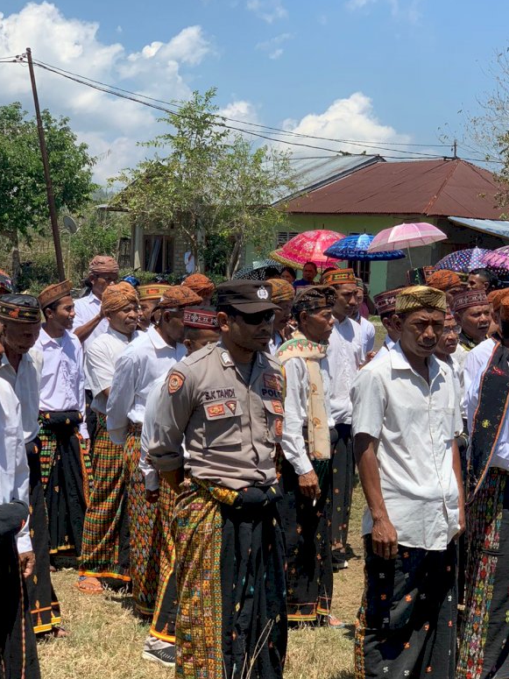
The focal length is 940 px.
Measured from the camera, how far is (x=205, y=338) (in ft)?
16.9

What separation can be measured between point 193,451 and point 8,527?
91 cm

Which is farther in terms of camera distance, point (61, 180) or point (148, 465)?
point (61, 180)

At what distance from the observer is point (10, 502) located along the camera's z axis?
3.80m

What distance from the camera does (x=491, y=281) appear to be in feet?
30.7

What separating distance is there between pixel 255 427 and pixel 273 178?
1018 inches

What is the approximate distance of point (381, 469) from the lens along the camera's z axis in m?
4.38

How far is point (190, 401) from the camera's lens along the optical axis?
4.18m

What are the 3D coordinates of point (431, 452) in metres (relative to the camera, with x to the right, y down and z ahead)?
(0.82, 0.52, 4.35)

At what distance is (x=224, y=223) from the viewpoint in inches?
1181

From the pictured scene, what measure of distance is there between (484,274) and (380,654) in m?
5.50

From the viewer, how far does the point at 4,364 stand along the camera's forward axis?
519 centimetres

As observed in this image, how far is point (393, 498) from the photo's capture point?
4327 millimetres

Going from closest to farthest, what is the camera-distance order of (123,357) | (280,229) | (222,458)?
(222,458), (123,357), (280,229)

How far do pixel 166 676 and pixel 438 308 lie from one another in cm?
251

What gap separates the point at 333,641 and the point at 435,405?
2.12 m

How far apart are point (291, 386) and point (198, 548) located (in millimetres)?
1813

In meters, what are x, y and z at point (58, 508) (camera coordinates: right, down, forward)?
(-1.51, 1.30, 7.27)

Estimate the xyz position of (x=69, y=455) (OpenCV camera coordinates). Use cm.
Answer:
(-140, 87, 713)

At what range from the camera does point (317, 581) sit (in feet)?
20.3

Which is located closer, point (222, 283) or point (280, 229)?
point (222, 283)

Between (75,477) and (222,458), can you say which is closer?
(222,458)

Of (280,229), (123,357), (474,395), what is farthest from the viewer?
(280,229)
